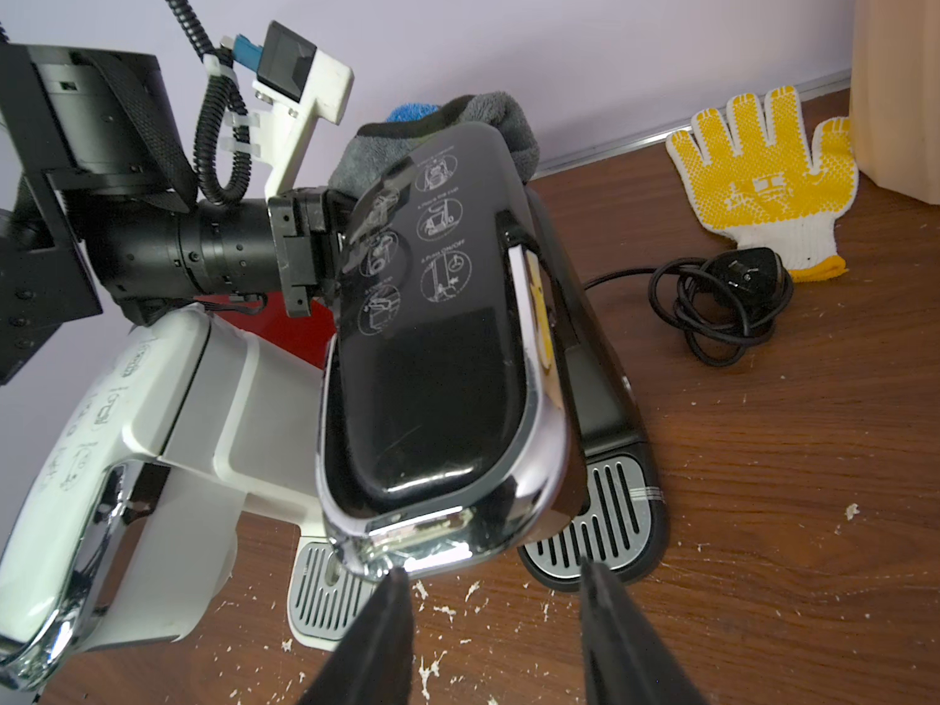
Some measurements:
Is the gripper's aim off the cloth seen at x=382, y=143 by no more than 0.05 metres? (yes/no)

No

